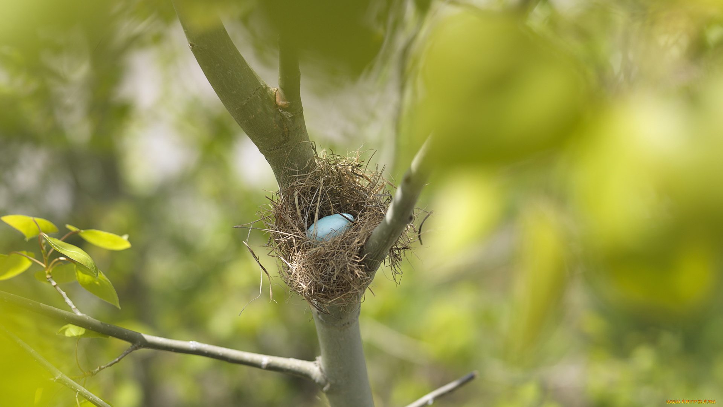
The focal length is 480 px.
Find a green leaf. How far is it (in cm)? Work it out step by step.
Location: (73, 253)
Opposite edges: (43, 234), (99, 270)
Span in the image = sqrt((99 - 43)**2 + (270 - 234)**2) = 67 px
True span ~ 3.3 cm
Distance from the camera = focal length * true span / span in the image = 480 * 3.3 / 67 = 23.6 cm
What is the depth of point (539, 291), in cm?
9.5
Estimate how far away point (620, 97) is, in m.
0.09
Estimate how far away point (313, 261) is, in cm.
29.8
